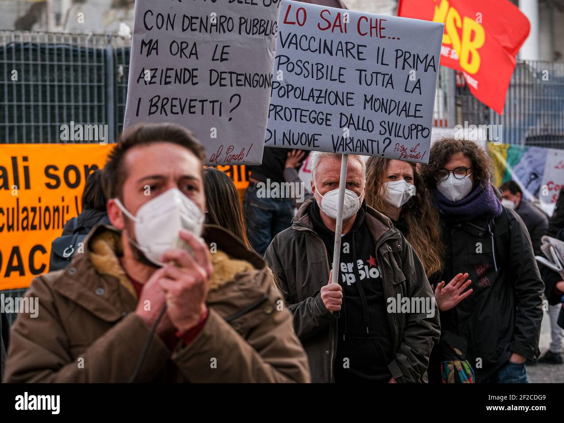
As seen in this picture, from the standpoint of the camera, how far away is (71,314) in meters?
2.08

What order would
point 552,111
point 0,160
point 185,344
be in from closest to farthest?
point 185,344 → point 0,160 → point 552,111

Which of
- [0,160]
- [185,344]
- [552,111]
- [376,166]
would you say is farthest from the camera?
[552,111]

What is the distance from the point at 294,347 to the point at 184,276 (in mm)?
462

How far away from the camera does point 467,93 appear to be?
10.1 metres

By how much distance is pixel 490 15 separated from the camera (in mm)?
6523

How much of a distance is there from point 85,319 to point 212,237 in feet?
1.47

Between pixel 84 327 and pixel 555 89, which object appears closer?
pixel 84 327

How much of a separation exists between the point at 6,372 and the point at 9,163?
181 inches

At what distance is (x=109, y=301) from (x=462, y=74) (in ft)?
28.3

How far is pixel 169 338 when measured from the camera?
207cm

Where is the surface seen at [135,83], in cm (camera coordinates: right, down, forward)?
(-62, -55, 328)

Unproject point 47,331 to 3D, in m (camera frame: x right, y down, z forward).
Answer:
(-0.62, 0.32, 2.05)

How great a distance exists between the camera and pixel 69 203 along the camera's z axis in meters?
6.51

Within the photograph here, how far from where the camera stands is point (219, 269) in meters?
2.20

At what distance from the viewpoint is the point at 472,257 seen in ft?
14.5

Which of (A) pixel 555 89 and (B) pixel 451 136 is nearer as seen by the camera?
(B) pixel 451 136

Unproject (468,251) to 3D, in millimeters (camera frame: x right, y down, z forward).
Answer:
(1070, 227, 4420)

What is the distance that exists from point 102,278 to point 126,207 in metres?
0.21

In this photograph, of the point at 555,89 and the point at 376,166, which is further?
the point at 555,89

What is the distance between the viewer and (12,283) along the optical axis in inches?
246

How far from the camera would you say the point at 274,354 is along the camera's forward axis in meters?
2.17

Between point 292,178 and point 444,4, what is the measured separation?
6.92 feet
